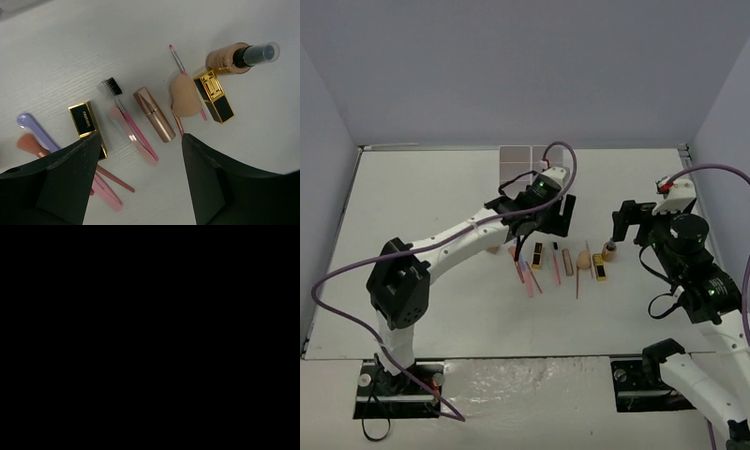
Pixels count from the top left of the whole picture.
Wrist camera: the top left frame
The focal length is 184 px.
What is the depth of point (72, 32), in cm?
21.8
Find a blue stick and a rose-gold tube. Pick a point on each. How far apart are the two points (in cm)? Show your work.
Blue stick: at (33, 126), depth: about 22.3 cm
Rose-gold tube: at (155, 115), depth: about 23.8 cm
Offset in the image plane: about 15.1 cm
Depth offset = 23.8 - 22.3 = 1.5 cm
Total distance = sqrt(offset in the image plane^2 + depth offset^2) = sqrt(15.1^2 + 1.5^2) = 15.2 cm
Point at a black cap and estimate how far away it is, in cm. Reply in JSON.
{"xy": [234, 57], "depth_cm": 20.8}
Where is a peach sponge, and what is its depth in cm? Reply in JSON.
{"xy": [183, 97], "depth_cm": 22.8}
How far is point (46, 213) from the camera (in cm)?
7.2
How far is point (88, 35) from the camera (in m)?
0.223
